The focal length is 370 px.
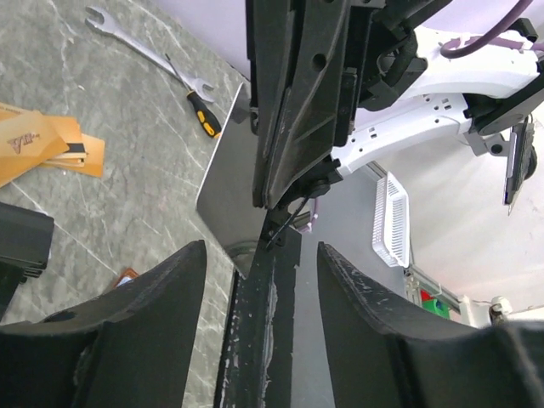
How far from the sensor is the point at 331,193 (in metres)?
0.814

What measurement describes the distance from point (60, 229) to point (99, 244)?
0.139 feet

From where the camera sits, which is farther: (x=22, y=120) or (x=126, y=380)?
(x=22, y=120)

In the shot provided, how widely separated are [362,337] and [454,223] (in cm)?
173.8

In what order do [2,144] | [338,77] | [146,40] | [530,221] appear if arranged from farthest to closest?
[530,221]
[146,40]
[2,144]
[338,77]

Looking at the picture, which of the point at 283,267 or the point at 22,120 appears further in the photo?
the point at 283,267

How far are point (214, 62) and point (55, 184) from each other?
1.328 ft

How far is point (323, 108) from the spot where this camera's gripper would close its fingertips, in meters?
0.117

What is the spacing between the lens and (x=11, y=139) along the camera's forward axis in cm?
37.7

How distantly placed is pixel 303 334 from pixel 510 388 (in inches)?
22.86

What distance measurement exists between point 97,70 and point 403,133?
432 mm

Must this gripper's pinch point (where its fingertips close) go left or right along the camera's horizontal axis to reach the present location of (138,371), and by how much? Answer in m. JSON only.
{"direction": "left", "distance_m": 0.023}

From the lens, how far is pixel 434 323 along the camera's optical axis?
0.227 feet

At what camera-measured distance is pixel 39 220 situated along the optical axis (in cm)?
37.5

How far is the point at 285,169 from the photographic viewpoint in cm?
19.9

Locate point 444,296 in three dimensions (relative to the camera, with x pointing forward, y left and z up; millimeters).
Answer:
(990, -470, -252)

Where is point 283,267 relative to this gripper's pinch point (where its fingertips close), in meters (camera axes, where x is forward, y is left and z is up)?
(0.459, -0.024, -0.086)

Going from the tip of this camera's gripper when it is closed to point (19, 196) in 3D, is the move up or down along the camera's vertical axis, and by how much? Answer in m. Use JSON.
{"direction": "up", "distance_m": 0.026}

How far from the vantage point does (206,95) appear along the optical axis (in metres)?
0.636

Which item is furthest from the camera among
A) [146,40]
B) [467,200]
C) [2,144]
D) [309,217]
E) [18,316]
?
[467,200]

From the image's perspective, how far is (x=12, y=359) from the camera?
45 millimetres

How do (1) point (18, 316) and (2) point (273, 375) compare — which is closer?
(1) point (18, 316)

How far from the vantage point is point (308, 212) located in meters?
0.698

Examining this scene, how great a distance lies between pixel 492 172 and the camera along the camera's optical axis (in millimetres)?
1306

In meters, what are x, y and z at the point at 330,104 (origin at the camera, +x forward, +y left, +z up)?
(0.227, -0.036, 0.062)

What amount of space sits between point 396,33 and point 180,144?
0.357m

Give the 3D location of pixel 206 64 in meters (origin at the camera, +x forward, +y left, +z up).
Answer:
(0.677, 0.121, 0.258)
